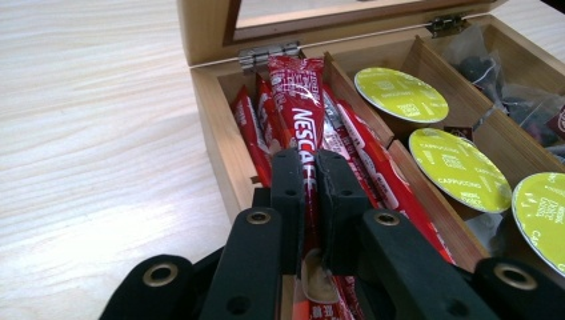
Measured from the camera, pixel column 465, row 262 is 11cm away.
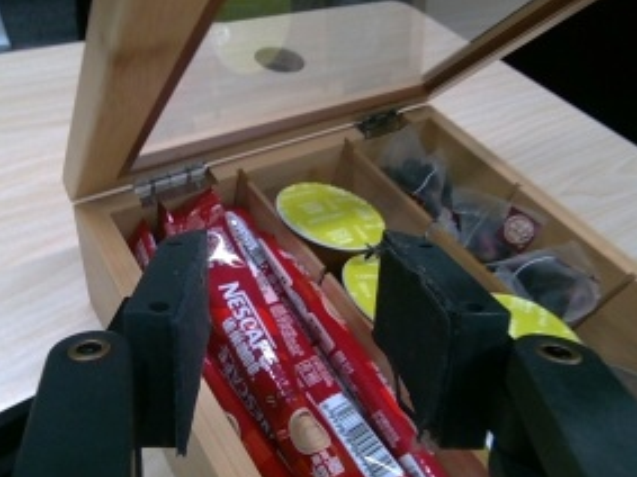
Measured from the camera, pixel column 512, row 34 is 24cm away.
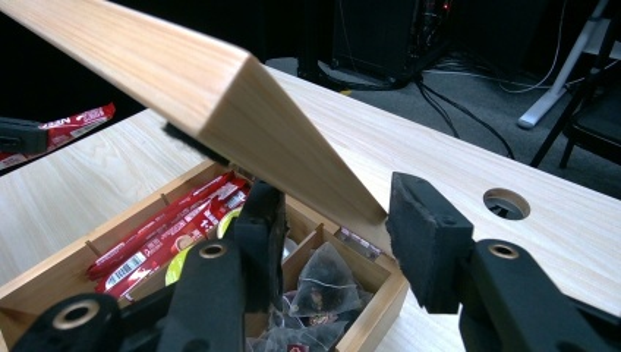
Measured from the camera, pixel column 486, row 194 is 39cm away.
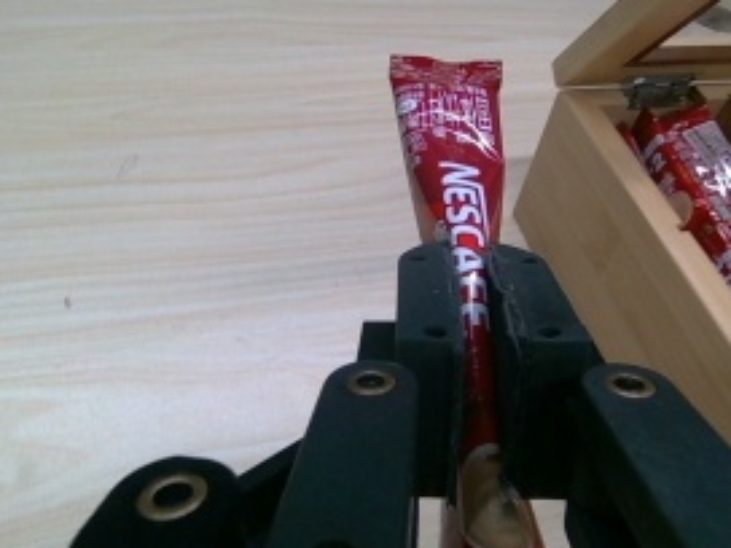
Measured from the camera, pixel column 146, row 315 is 24cm away.
